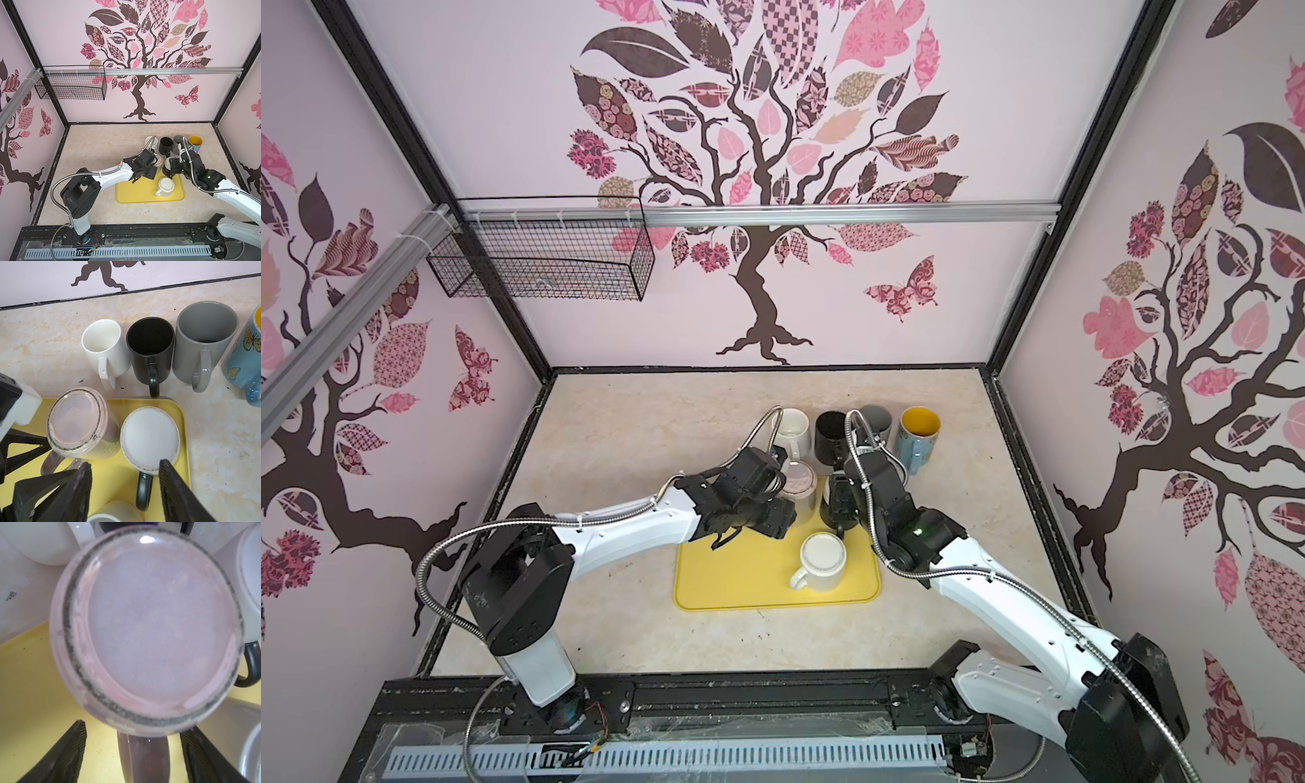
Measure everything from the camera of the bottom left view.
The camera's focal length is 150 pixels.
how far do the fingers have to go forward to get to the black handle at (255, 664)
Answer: 0.044 m
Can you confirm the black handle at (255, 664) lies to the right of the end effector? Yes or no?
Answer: yes
